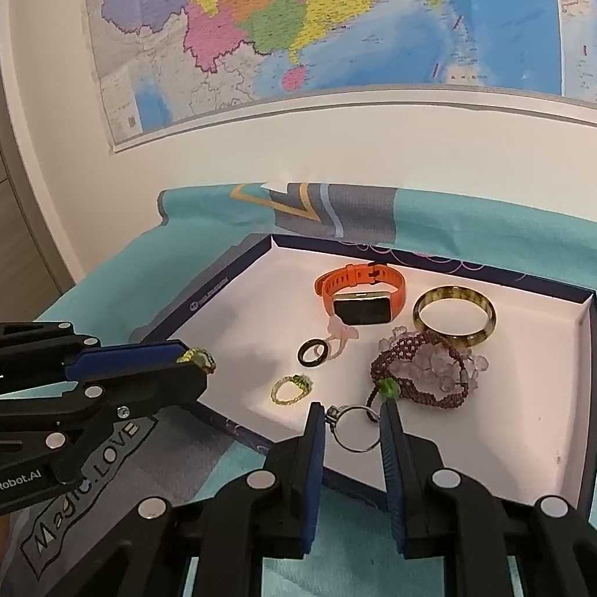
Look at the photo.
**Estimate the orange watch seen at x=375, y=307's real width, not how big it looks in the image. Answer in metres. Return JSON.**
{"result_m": 0.064}

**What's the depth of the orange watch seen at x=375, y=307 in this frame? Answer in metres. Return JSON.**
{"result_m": 0.254}

